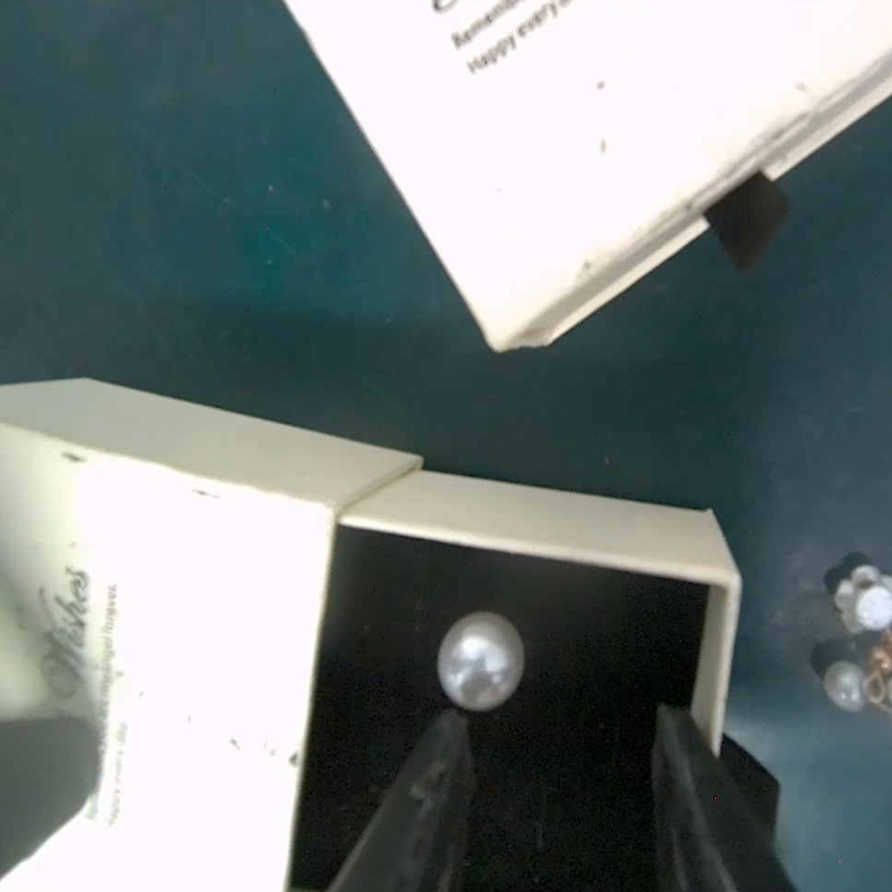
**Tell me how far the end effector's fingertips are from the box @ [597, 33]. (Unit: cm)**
9.7 cm

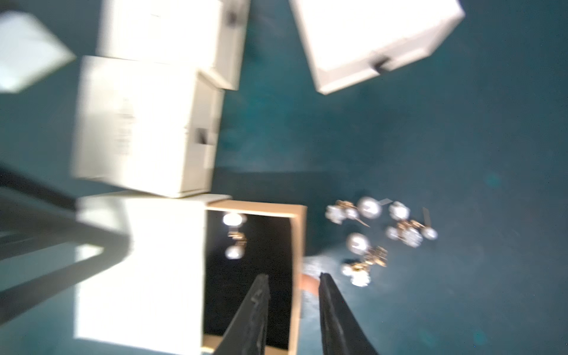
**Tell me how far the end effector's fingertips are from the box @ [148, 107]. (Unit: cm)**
13.7 cm

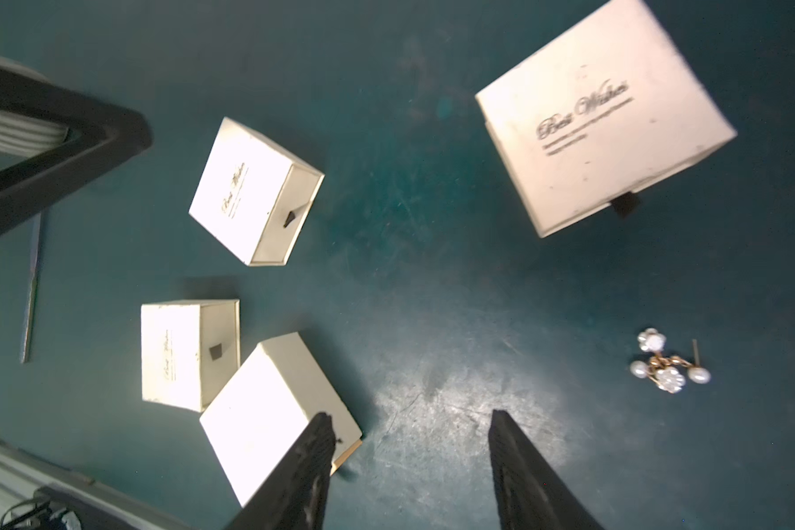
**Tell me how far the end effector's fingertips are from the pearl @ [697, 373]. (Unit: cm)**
15.7 cm

